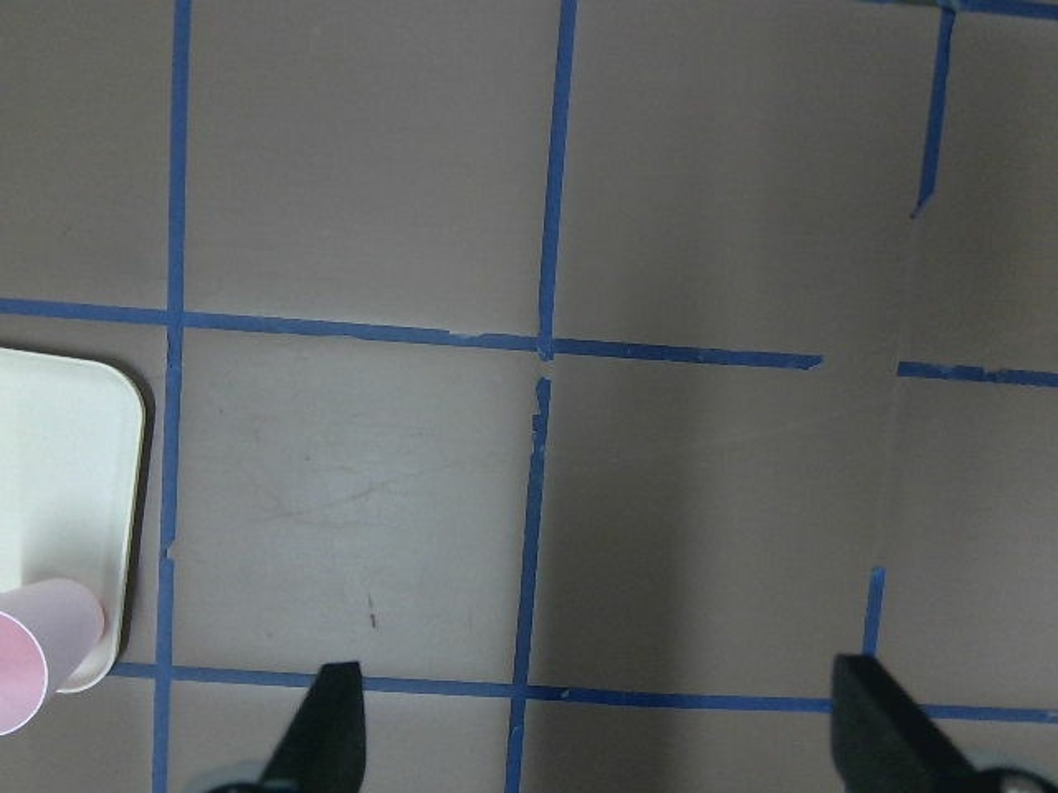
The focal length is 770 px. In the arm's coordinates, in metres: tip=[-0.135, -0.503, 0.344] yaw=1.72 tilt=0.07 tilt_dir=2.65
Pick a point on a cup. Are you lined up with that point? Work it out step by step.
Cup: at (53, 620)
Going straight down, the gripper lands at: (533, 456)
Offset right in the image ≈ -0.290 m
Offset up in the image ≈ -0.085 m
Image right, in the arm's axes = (cos(yaw), sin(yaw)) = (cos(1.72), sin(1.72)) = (-0.149, 0.989)
Image up, in the arm's axes = (-sin(yaw), cos(yaw)) = (-0.989, -0.149)
Move = offset right · image right + offset up · image up = -0.290 · (-0.149, 0.989) + (-0.085) · (-0.989, -0.149) = (0.127, -0.274) m
Goal = tip + move = (-0.135, -0.503) + (0.127, -0.274) = (-0.008, -0.777) m
Distance to move = √(0.127² + (-0.274)²) = 0.302 m
Lined up (within 0.02 m)? 0.302 ≥ 0.02, so no
